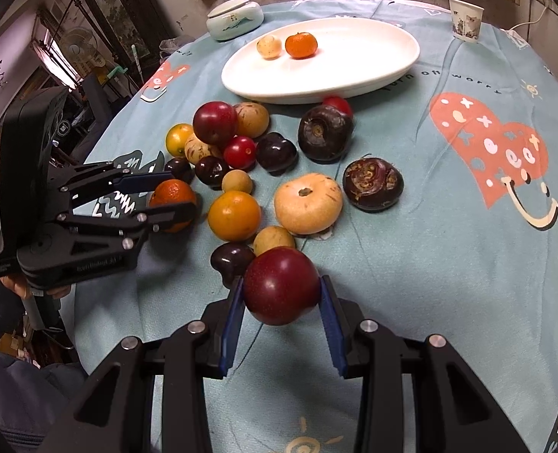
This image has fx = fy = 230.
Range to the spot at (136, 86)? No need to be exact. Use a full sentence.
From the lens, the spot at (136, 86) is about 134 centimetres away.

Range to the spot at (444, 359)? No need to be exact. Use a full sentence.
From the lens, the spot at (444, 359) is about 5 centimetres away.

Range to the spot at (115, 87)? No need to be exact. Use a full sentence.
From the lens, the spot at (115, 87) is about 190 centimetres away.

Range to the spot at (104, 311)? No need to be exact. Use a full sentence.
From the lens, the spot at (104, 311) is about 19 centimetres away.

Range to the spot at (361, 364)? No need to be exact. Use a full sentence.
From the lens, the spot at (361, 364) is about 6 centimetres away.

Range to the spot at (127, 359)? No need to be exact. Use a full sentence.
From the lens, the spot at (127, 359) is about 5 centimetres away.

